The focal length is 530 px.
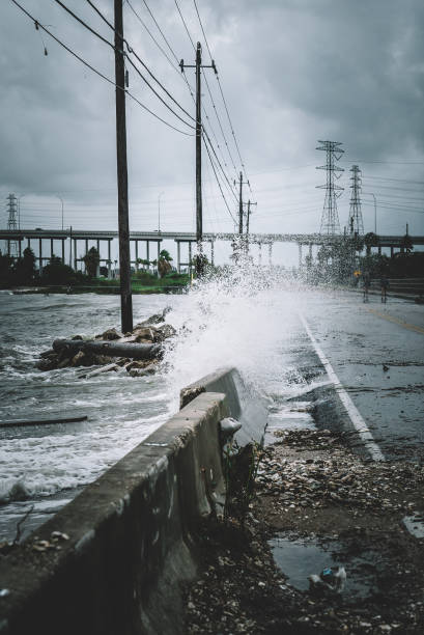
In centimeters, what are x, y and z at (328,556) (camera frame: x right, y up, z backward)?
(74, -153, -341)

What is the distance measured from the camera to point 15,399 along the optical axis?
9.55 metres

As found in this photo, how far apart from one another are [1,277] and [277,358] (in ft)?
248

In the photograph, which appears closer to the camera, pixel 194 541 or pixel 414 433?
pixel 194 541

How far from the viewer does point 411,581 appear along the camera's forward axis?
3002 mm

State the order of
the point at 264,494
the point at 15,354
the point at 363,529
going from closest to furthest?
the point at 363,529 < the point at 264,494 < the point at 15,354

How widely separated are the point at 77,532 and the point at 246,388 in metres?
5.25

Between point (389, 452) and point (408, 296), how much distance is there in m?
38.1

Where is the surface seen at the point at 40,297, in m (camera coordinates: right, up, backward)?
(-17.81, 2.11, -55.62)

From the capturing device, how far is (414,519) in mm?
3799

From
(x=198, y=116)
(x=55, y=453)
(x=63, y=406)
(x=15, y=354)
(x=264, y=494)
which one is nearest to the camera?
(x=264, y=494)

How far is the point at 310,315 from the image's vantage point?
81.2 feet

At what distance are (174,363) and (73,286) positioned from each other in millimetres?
70014

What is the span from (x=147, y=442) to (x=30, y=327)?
931 inches

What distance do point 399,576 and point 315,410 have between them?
4.44m

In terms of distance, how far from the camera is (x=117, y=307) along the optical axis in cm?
4062

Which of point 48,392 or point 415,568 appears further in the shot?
point 48,392

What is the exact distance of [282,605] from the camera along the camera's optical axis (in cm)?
278

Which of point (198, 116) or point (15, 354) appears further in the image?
point (198, 116)

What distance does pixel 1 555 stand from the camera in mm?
1885

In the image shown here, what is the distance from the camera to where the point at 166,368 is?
12.1m

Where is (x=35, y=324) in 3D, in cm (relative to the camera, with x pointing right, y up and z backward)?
(-888, -34, -2691)

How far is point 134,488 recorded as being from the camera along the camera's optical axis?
2.43 meters
